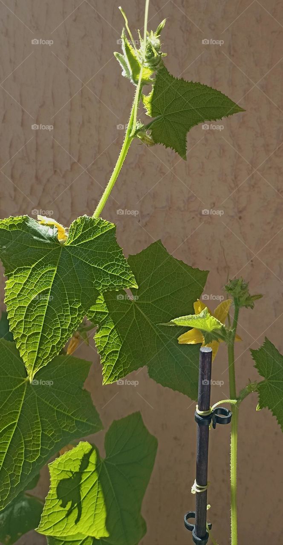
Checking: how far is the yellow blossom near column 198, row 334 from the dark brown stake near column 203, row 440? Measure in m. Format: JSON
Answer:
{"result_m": 0.079}
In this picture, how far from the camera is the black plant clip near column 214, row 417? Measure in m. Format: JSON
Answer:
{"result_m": 0.520}
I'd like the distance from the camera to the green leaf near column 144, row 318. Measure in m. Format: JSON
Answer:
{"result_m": 0.557}
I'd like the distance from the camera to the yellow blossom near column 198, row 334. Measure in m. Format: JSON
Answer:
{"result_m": 0.542}
